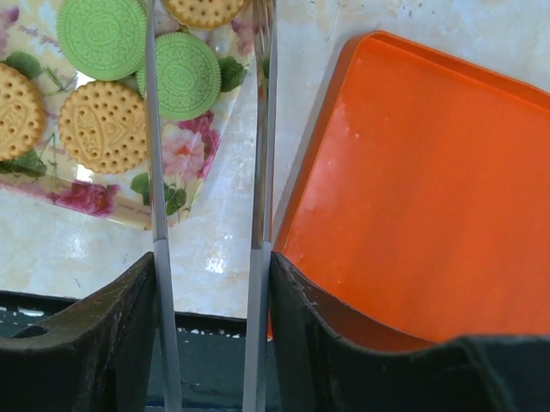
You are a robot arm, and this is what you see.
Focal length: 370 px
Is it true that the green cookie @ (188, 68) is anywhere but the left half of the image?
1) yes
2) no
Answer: 2)
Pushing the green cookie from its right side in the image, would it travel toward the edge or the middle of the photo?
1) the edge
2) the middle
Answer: 1)
